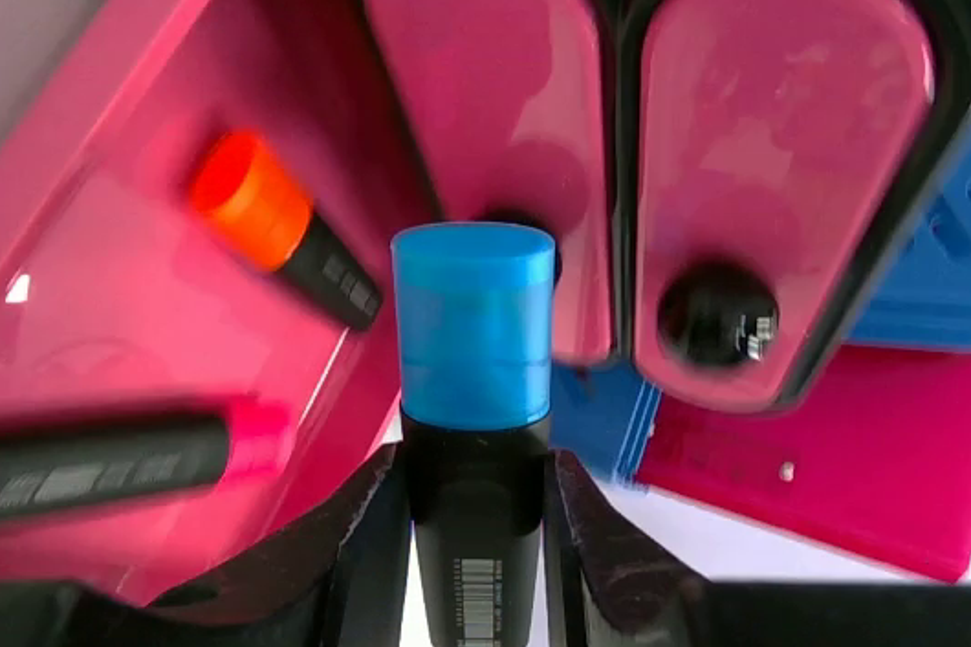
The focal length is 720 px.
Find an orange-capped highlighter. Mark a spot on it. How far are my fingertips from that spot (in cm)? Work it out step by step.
Where the fingertips would meet: at (478, 462), depth: about 14.9 cm
Orange-capped highlighter: at (244, 189), depth: about 19.1 cm
Ahead = object depth - fingertip depth = 19.1 - 14.9 = 4.2 cm
Right of the fingertips: about -6.4 cm
Down from the fingertips: about -6.8 cm
Total distance = sqrt(ahead^2 + right^2 + down^2) = sqrt(4.2^2 + (-6.4)^2 + (-6.8)^2) = 10.2 cm
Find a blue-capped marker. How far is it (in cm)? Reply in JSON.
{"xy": [475, 283], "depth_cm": 11.4}
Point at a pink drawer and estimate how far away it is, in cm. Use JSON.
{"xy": [85, 292], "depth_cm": 17.7}
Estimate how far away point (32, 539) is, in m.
0.19
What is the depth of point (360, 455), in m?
0.28
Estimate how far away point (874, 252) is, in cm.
16.0
